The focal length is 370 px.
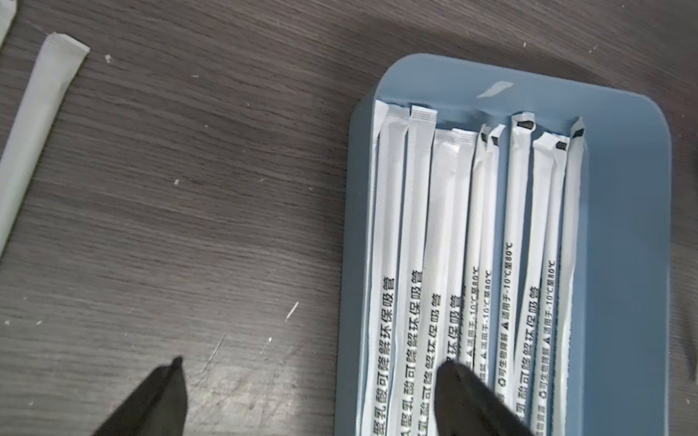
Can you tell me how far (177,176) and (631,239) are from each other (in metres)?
0.27

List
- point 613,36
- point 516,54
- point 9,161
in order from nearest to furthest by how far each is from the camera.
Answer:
point 9,161 → point 516,54 → point 613,36

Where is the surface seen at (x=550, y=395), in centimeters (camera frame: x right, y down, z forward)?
(11.7, 9.8, 25.1)

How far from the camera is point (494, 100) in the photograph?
209 mm

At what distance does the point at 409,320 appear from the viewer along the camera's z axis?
206mm

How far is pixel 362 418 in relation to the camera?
195 mm

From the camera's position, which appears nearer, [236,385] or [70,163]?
[70,163]

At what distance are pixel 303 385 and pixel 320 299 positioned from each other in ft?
0.13

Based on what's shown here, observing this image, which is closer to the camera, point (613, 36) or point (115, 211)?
point (115, 211)

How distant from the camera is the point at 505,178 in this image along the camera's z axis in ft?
0.75

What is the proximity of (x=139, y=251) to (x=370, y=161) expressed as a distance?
110mm

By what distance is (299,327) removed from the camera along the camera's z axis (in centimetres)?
19.1

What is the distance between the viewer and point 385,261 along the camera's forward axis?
19.8cm

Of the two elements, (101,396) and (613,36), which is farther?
(613,36)

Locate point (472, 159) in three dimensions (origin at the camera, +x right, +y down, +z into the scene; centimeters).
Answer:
(6.6, -3.1, 21.5)

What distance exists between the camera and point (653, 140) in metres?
0.24

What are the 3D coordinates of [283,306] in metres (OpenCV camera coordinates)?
(-0.033, 0.040, 0.186)

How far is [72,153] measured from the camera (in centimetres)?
14.2

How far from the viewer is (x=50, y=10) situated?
0.13 m

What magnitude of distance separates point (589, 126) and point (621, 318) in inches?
4.39

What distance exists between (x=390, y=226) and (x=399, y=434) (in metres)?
0.10

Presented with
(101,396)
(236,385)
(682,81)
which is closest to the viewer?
(101,396)

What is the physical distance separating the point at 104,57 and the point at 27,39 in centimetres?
2.9
